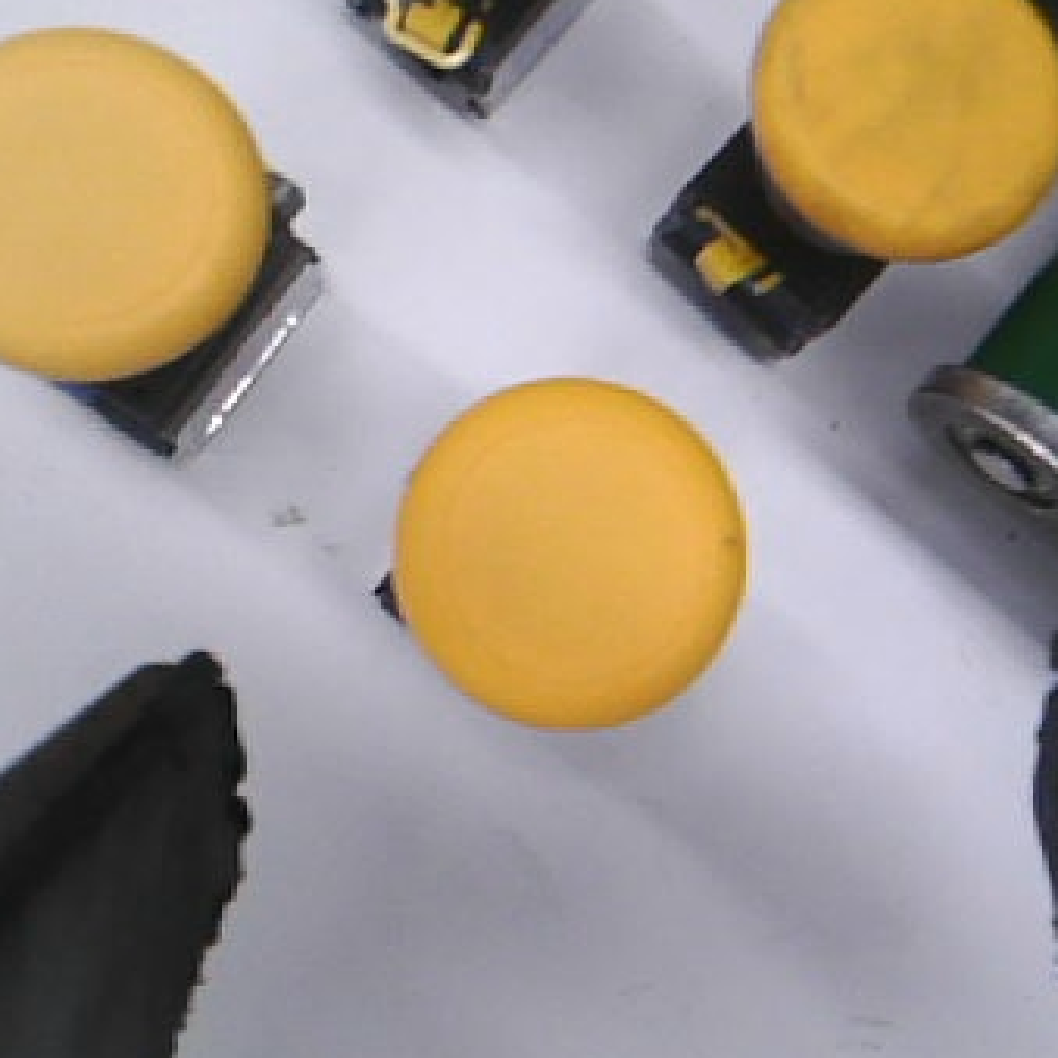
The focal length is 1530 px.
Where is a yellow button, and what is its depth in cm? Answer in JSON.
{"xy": [79, 198], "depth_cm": 16.0}
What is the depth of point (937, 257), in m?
0.177
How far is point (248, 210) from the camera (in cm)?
16.4
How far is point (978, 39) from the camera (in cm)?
17.7
